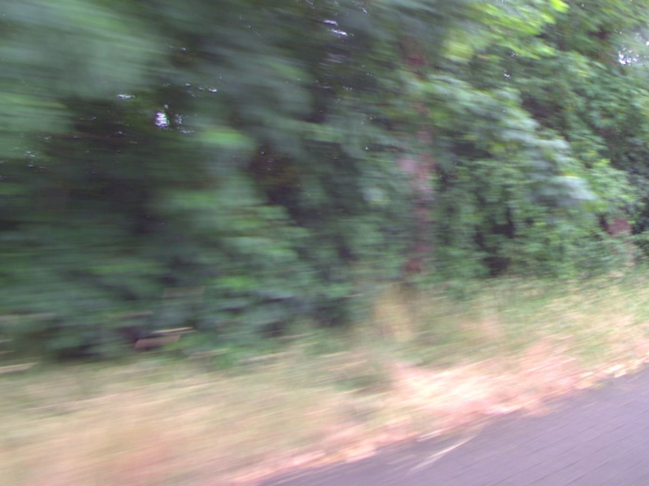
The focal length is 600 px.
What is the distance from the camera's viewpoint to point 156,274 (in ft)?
15.8

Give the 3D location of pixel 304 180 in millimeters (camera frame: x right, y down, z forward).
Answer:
(-166, -524, 5277)

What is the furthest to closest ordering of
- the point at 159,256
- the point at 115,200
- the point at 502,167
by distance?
the point at 502,167
the point at 115,200
the point at 159,256

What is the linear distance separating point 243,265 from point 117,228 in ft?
4.34

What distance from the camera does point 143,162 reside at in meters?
4.66

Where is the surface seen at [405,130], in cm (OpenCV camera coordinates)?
(77, -103, 565)

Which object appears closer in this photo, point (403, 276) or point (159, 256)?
point (159, 256)

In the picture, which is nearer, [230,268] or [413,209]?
[230,268]

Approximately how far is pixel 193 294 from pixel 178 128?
1296mm

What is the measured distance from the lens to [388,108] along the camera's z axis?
6110mm

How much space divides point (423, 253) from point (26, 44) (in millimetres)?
4599

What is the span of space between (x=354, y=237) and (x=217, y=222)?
5.97ft

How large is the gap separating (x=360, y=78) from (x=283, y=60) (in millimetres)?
1569

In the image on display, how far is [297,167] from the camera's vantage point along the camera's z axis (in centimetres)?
605

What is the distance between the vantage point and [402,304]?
246 inches

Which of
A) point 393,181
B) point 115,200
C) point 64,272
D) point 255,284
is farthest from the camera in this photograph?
point 393,181

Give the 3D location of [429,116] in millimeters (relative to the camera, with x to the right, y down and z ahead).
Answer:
(1000, -1159, 5635)

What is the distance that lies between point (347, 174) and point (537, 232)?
9.13 feet

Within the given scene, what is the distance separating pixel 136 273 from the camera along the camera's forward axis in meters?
4.47

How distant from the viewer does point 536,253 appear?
712 cm

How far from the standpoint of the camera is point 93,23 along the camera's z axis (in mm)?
2414

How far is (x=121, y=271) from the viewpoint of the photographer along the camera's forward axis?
437 cm
